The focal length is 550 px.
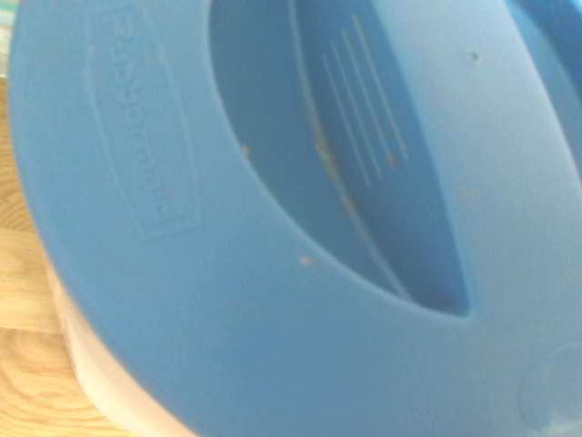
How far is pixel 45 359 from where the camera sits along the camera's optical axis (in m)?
0.29

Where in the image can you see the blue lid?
(272, 228)

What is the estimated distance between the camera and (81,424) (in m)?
0.29

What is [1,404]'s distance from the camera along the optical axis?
0.907ft

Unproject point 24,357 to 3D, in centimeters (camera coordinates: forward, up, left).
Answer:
(28.5, -7.4, 13.7)

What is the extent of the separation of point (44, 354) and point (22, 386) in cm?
1.8

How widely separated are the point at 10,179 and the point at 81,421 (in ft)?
0.45

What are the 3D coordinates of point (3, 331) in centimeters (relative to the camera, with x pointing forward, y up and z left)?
(28.5, -6.1, 14.8)

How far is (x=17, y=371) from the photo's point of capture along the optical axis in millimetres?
282

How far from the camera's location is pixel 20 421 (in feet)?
0.91

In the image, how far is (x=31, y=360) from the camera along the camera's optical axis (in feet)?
0.94

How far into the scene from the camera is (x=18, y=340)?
11.27 inches

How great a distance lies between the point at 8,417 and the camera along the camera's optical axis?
0.28 m
